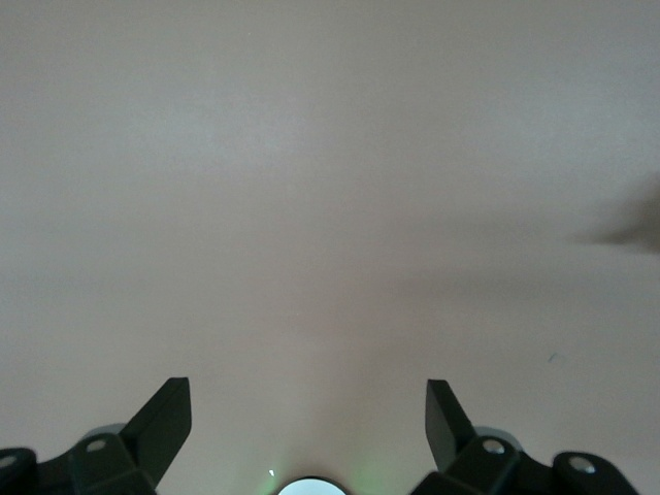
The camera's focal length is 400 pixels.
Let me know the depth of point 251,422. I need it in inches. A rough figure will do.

27 inches, roughly.

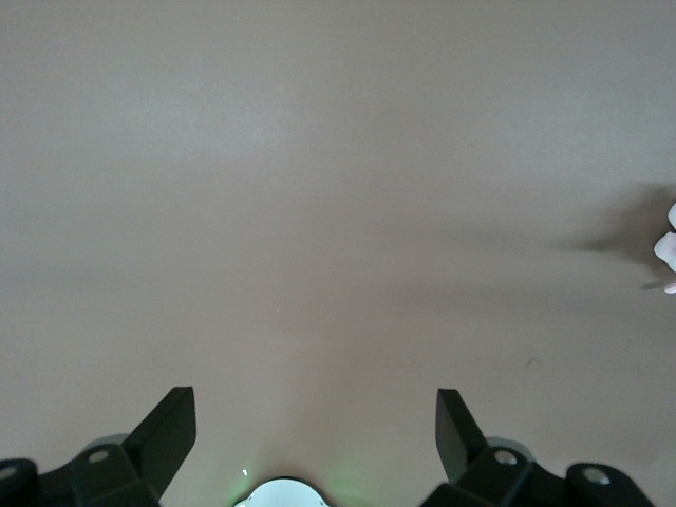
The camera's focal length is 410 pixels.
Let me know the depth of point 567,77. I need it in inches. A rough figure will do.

22 inches, roughly.

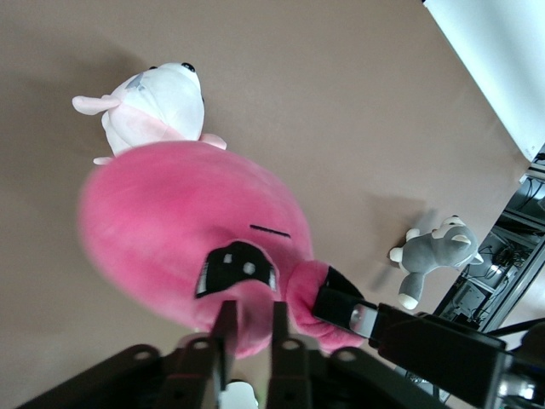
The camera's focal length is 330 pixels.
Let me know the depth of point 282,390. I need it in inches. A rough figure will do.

4 inches, roughly.

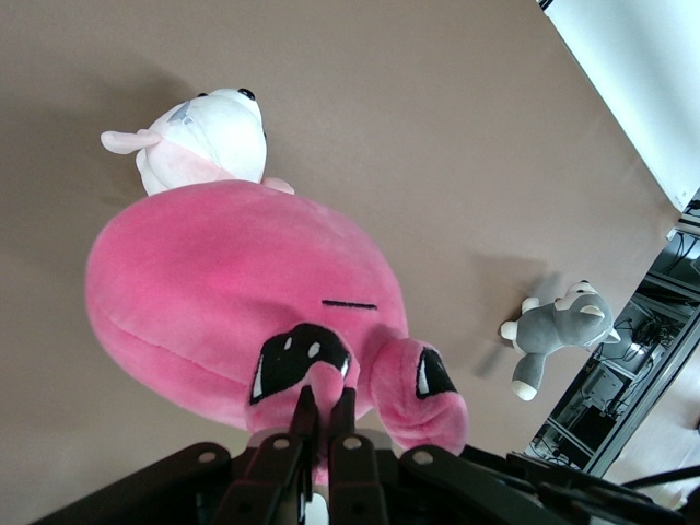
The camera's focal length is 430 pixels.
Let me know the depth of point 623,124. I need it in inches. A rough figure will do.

33 inches, roughly.

